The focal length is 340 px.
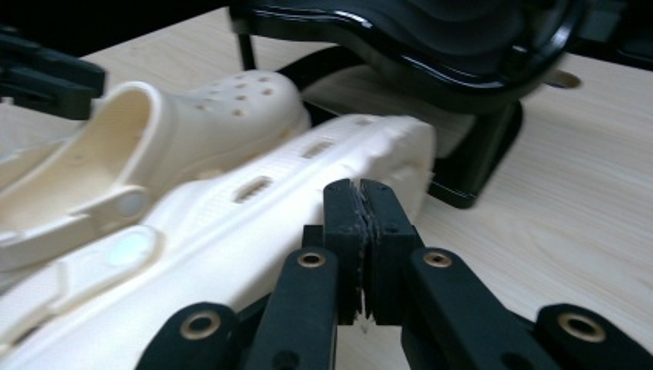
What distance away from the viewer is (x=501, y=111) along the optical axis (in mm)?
205

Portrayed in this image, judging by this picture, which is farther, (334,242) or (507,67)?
(507,67)

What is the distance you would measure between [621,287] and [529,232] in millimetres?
60

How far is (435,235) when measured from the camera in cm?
24.5

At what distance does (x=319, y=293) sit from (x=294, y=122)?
0.751ft

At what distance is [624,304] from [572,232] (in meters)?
0.055

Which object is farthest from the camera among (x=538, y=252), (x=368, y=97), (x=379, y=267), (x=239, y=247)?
(x=368, y=97)

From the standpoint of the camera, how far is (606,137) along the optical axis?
0.323 m

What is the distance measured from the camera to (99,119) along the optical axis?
0.700 feet

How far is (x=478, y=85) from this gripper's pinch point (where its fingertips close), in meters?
0.131

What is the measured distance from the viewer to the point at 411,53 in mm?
212

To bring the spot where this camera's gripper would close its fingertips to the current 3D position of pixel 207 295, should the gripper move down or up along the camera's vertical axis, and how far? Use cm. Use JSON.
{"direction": "down", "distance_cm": 2.5}

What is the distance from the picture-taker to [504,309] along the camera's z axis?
2.21 inches

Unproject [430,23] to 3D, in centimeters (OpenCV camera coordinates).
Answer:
(7.1, -11.0, 22.8)

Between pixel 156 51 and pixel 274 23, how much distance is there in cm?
30.4

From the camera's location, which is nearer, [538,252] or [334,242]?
[334,242]

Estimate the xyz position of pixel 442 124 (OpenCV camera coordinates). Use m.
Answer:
(0.119, -0.062, 0.342)

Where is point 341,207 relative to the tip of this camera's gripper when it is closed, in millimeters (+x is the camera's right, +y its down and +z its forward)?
(-5, 0, -22)

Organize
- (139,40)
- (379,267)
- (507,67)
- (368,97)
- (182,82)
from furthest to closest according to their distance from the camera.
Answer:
(139,40) > (182,82) > (368,97) > (507,67) > (379,267)

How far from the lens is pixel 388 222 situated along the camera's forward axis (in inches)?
3.22

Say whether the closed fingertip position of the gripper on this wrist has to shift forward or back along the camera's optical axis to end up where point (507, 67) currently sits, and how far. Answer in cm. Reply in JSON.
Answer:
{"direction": "forward", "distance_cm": 7.7}

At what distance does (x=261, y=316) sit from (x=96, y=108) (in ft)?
0.712

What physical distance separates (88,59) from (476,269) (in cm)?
55.5

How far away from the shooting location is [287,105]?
269 mm

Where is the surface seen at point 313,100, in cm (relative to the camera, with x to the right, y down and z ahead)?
(-1.4, -9.5, 37.9)

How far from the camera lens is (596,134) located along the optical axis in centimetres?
32.6

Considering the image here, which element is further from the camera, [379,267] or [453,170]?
[453,170]
